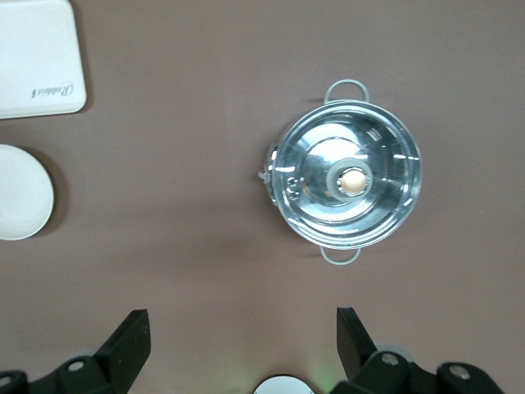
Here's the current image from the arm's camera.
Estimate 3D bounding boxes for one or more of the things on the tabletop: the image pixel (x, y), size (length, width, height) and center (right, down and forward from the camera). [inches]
silver pot with lid: [346, 175], [11.2, 9.5, 7.1], [5.9, -0.8, 21.7] in

